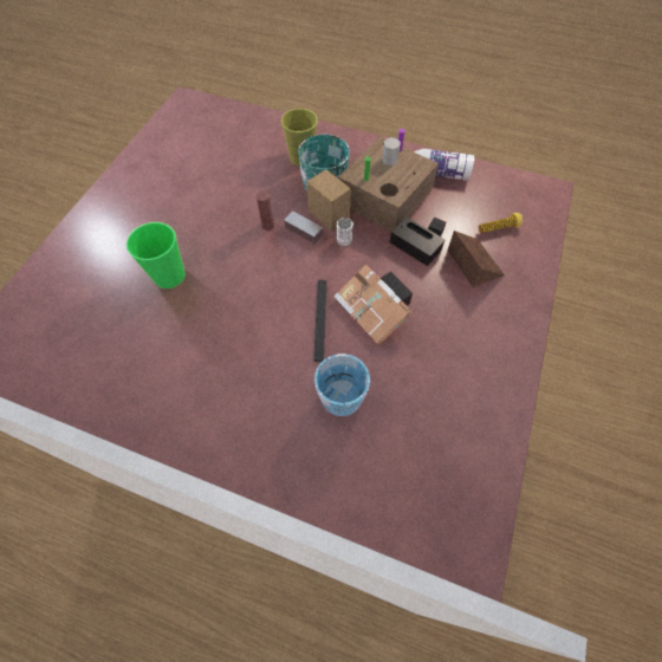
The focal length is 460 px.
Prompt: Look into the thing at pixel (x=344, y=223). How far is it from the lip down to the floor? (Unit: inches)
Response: 1.9

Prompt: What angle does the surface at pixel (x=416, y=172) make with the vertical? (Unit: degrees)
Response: 90

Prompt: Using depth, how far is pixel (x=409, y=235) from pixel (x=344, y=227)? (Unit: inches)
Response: 5.4

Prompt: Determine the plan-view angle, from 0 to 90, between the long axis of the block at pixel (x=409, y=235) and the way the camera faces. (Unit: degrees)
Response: 49

